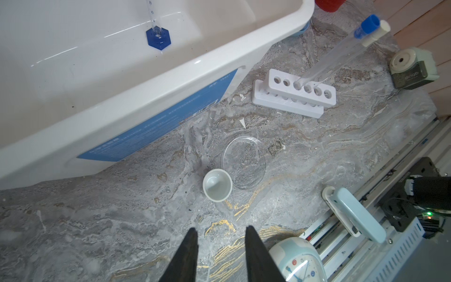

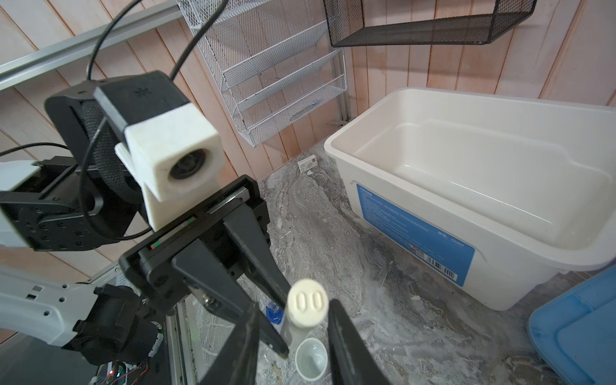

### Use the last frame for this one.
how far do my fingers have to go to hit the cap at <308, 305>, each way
Right by 0.7 cm, up by 1.7 cm, back by 1.0 cm.

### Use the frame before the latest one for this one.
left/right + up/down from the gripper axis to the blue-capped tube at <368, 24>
Right by 17.0 cm, up by 12.2 cm.

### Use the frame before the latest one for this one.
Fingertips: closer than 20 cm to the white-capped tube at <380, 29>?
No.

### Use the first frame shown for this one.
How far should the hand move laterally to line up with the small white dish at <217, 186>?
Left by 0.3 cm.

